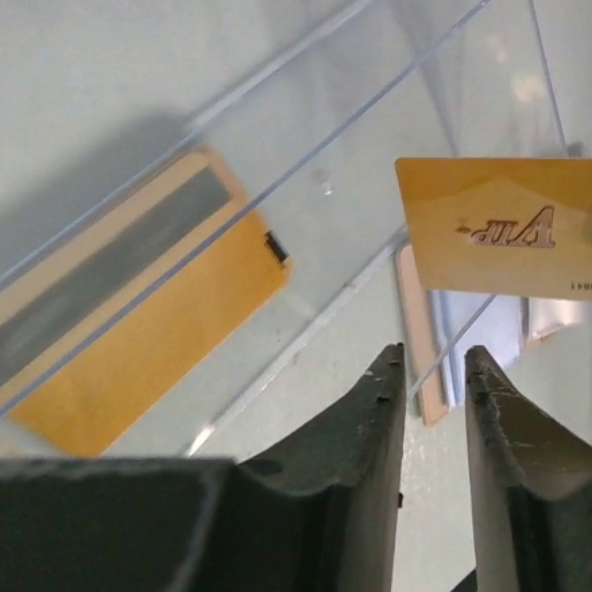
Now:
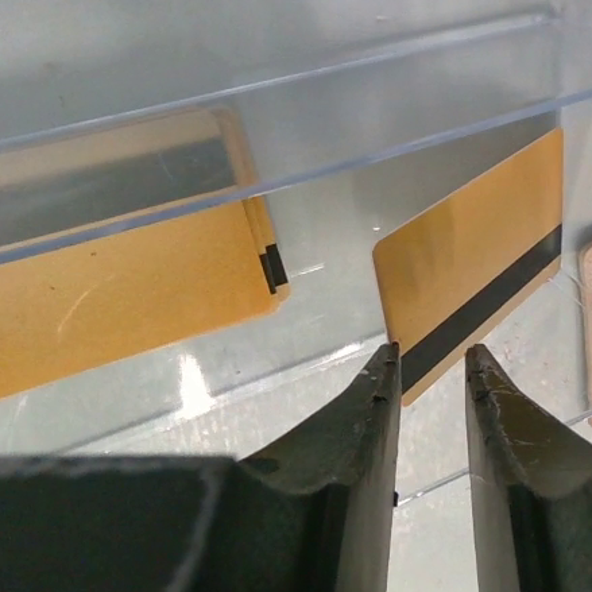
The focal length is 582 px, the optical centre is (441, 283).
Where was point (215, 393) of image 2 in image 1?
hidden
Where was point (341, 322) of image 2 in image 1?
[195, 413]
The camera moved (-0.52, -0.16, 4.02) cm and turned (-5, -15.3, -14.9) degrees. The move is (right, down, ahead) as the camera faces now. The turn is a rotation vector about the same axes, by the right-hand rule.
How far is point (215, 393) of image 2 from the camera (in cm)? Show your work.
Same point in image 1: hidden, so can't triangulate
Depth ≈ 18.0 cm
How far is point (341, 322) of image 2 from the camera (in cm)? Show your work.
Same point in image 1: (195, 413)
Lens distortion: small
With the camera's turn undone = (195, 413) rotated by (5, 15.3, 14.9) degrees = (347, 311)
Parallax in y = 311 − 322 = -11 px
Pixels from centre = 311 − 283 = 28 px
Depth = (focal length × move down − pixels from centre × move ahead) / parallax = (582 × (-0.16) − 28 × 4.02) / (-11) = (-93.12 − 112.56) / (-11) = -205.68 / (-11) = 18.7 cm
